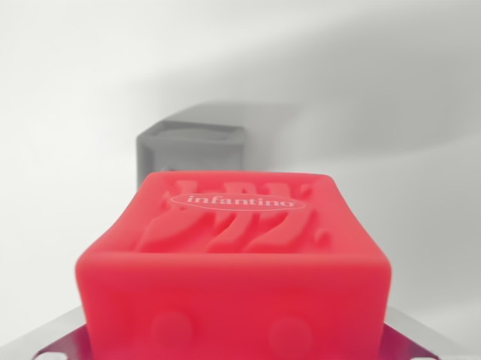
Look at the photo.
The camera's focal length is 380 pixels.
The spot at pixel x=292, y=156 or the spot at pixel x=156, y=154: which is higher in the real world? the spot at pixel x=156, y=154
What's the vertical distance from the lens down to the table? ~0.242 meters
